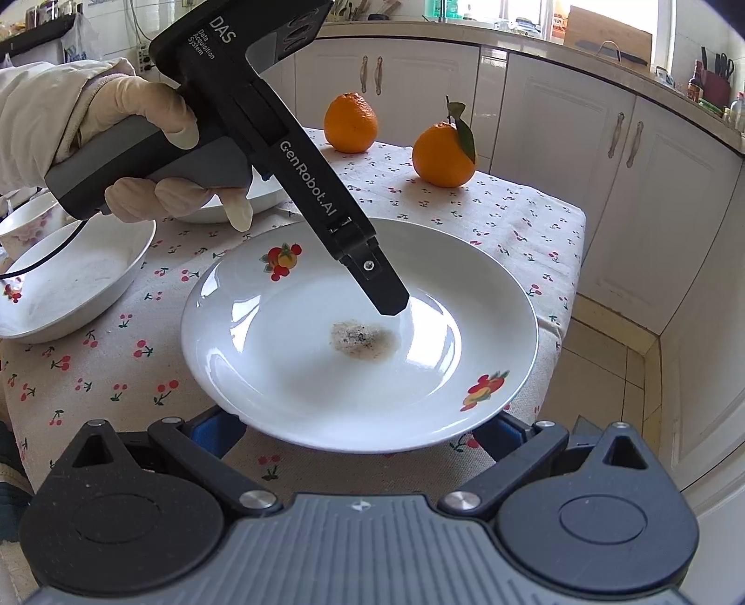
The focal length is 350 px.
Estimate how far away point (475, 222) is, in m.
0.335
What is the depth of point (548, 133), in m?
0.785
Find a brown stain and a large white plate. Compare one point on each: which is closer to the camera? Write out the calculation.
Brown stain: pixel (358, 341), depth ~ 17.0 cm
Large white plate: pixel (270, 198), depth ~ 29.6 cm
Comparison: 17.0 < 29.6
Closer: brown stain
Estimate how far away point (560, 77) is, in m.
0.656
